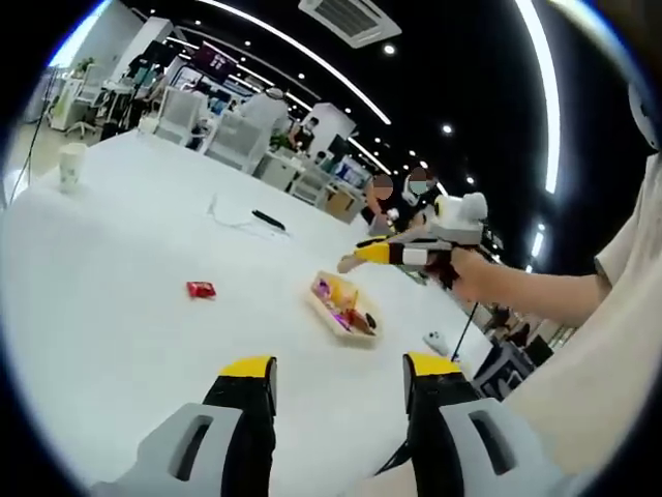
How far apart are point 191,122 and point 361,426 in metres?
2.150

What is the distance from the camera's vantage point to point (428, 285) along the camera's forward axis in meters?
1.534

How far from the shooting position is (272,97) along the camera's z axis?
173.9 centimetres

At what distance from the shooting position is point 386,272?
1.051 m

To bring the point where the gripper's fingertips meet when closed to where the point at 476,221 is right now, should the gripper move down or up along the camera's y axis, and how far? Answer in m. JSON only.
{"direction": "up", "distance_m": 0.097}

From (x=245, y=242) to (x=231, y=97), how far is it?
20.764 feet

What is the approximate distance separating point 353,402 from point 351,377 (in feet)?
0.169

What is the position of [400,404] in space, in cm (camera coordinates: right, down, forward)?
(12.3, 28.4, 33.1)

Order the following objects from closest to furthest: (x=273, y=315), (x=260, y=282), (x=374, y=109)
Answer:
1. (x=273, y=315)
2. (x=260, y=282)
3. (x=374, y=109)

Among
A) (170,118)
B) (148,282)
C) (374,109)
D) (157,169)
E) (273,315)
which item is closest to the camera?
(148,282)

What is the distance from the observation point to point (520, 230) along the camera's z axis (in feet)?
11.899

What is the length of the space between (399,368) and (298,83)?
20.092 ft

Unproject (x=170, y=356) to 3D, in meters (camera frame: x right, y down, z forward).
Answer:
(-0.186, 0.115, 0.174)

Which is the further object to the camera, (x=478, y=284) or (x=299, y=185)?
(x=299, y=185)

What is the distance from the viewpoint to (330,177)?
326.3 centimetres

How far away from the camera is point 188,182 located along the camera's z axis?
528mm

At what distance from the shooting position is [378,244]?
296mm

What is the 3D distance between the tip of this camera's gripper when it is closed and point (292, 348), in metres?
0.224

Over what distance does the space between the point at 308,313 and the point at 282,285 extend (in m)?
0.080

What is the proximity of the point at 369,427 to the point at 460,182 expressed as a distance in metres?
5.330

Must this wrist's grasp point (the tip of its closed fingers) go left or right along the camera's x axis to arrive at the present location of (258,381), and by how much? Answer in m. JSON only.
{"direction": "left", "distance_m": 0.031}

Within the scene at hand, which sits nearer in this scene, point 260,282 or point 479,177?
point 260,282

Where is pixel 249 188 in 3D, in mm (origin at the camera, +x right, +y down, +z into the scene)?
(-359, -272, 839)

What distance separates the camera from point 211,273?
1.088 ft

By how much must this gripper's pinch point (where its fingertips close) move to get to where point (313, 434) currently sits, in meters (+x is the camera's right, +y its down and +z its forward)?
(-0.024, 0.171, 0.078)

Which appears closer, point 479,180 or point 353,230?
point 353,230

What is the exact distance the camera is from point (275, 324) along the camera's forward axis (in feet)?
1.107
